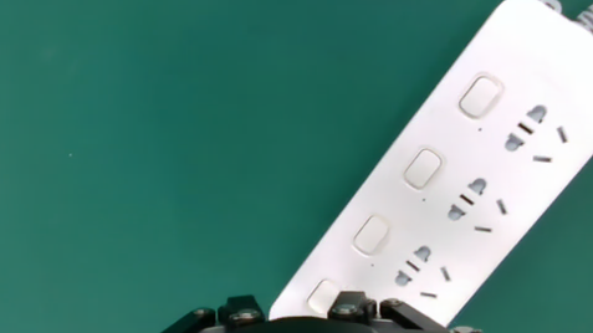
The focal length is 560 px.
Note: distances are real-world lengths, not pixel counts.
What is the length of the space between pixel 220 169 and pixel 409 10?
0.444ft

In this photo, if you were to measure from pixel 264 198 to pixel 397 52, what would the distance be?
108 millimetres

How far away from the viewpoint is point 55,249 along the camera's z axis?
35.4 cm

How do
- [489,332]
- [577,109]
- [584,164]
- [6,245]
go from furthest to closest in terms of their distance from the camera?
[6,245] > [489,332] > [584,164] > [577,109]

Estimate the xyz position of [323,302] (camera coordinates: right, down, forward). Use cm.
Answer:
(1.4, 7.0, 29.0)

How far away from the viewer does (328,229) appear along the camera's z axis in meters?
0.31

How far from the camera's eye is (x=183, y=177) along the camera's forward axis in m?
0.33

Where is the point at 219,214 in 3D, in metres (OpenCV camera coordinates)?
(-0.045, 0.028, 0.326)

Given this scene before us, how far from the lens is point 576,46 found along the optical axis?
24.7cm

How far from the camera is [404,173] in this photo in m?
0.27

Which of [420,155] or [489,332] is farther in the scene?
[489,332]

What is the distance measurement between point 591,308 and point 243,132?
0.20 metres

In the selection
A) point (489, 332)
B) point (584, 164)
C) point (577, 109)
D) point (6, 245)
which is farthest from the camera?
point (6, 245)

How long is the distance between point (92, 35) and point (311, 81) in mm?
133

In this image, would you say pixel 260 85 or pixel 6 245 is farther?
pixel 6 245

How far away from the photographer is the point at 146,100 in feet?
1.07

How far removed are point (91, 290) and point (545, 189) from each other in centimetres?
26.7

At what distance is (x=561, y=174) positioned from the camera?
257 mm

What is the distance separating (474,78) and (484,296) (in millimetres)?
117

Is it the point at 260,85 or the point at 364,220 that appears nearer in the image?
the point at 364,220

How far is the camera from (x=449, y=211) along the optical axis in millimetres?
271

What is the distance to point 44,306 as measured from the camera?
0.36m

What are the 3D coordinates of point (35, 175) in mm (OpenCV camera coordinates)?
(-161, 6, 350)
